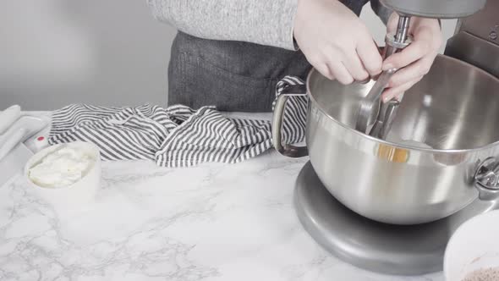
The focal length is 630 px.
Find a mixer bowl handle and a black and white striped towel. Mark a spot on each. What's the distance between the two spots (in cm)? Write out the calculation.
Mixer bowl handle: pixel (279, 123), depth ≈ 92.9 cm
Black and white striped towel: pixel (175, 132), depth ≈ 105.3 cm
Offset across the image ≈ 16.8 cm
Depth offset = 105.3 - 92.9 = 12.4 cm
Straight-line distance = √(offset across the image² + depth offset²) = √(16.8² + 12.4²) = 20.9 cm
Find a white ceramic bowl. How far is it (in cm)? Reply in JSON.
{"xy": [74, 190], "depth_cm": 91.2}
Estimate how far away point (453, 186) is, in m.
0.804
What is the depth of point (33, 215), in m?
0.933
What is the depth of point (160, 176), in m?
1.005
